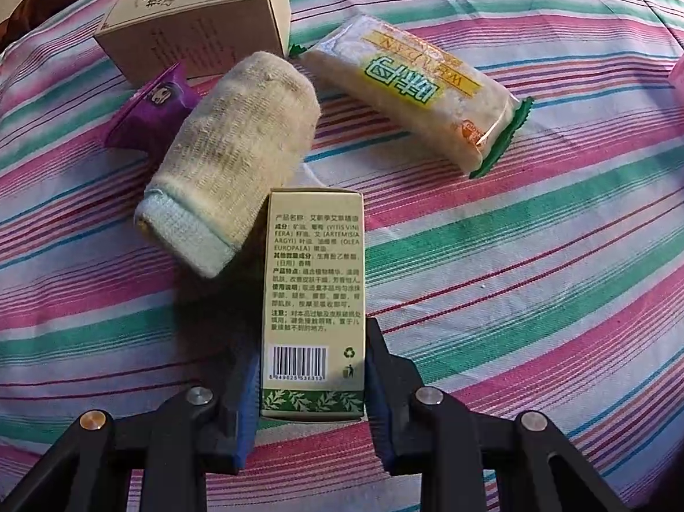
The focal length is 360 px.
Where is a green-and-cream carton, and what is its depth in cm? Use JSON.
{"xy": [314, 281], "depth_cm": 10.1}
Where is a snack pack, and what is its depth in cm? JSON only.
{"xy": [412, 91], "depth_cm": 13.5}
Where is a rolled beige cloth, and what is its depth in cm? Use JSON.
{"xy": [233, 160], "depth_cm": 10.1}
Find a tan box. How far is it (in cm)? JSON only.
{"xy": [198, 10], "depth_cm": 13.4}
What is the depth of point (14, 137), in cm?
18.8
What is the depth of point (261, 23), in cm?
14.5
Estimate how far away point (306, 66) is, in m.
0.15
